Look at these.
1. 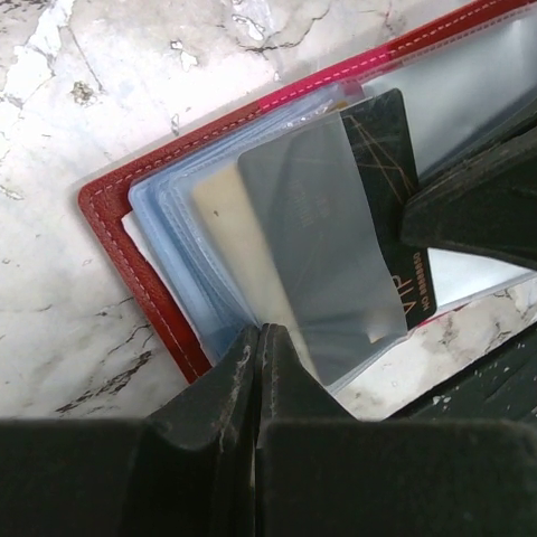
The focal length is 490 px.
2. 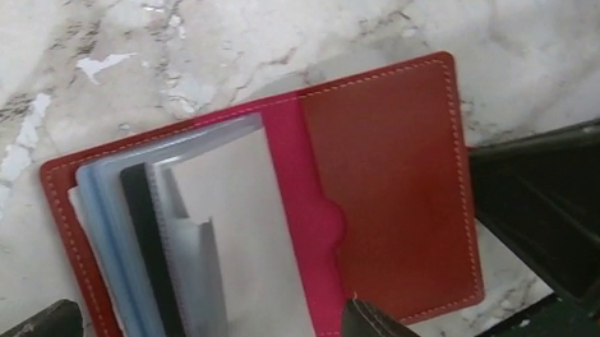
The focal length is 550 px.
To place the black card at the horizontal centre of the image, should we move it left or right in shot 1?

Left.

